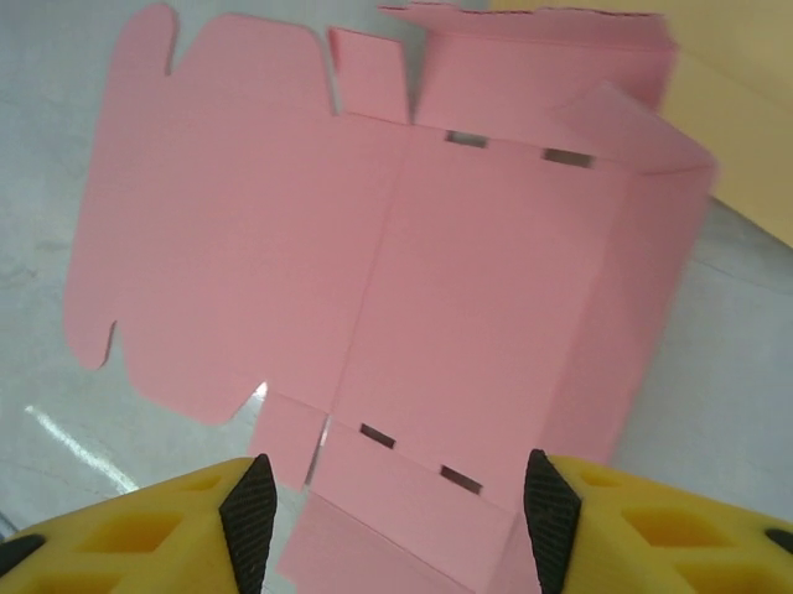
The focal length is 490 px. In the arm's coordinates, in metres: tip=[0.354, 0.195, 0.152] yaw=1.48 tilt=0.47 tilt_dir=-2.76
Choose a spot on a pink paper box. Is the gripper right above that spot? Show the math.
Pink paper box: pixel (444, 297)
Where the gripper would land: (464, 361)
Offset right in the image ~ -0.010 m
Offset up in the image ~ 0.030 m
Image right, in the arm's axes = (cos(yaw), sin(yaw)) = (cos(1.48), sin(1.48)) = (0.091, 0.996)
Image up, in the arm's axes = (-sin(yaw), cos(yaw)) = (-0.996, 0.091)
Move = offset right * image right + offset up * image up = -0.010 * (0.091, 0.996) + 0.030 * (-0.996, 0.091) = (-0.031, -0.007) m
New position = tip + move = (0.354, 0.195) + (-0.031, -0.007) = (0.323, 0.188) m
Length of the move = sqrt((-0.031)**2 + (-0.007)**2) = 0.032 m
Lined up (within 0.02 m)? 0.032 >= 0.02, so no
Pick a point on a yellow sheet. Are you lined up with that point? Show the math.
Yellow sheet: pixel (731, 93)
Where the gripper would land: (464, 361)
Offset right in the image ~ 0.106 m
Offset up in the image ~ 0.112 m
Image right, in the arm's axes = (cos(yaw), sin(yaw)) = (cos(1.48), sin(1.48)) = (0.091, 0.996)
Image up, in the arm's axes = (-sin(yaw), cos(yaw)) = (-0.996, 0.091)
Move = offset right * image right + offset up * image up = 0.106 * (0.091, 0.996) + 0.112 * (-0.996, 0.091) = (-0.102, 0.116) m
New position = tip + move = (0.354, 0.195) + (-0.102, 0.116) = (0.252, 0.311) m
Length of the move = sqrt((-0.102)**2 + 0.116**2) = 0.154 m
Lined up (within 0.02 m)? 0.154 >= 0.02, so no
